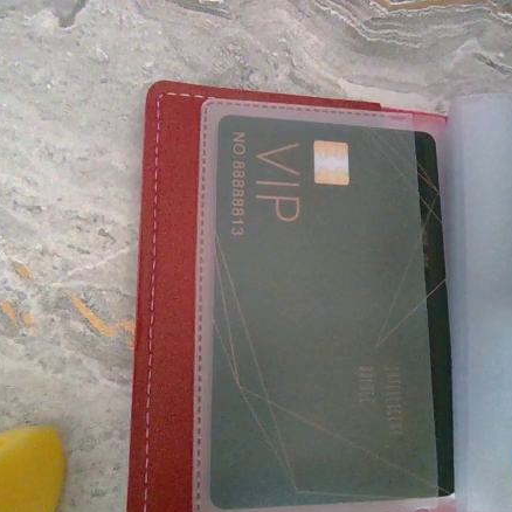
**how much distance between gripper fingers and the dark grey-green card at pixel [324, 329]**
Approximately 2.7cm.

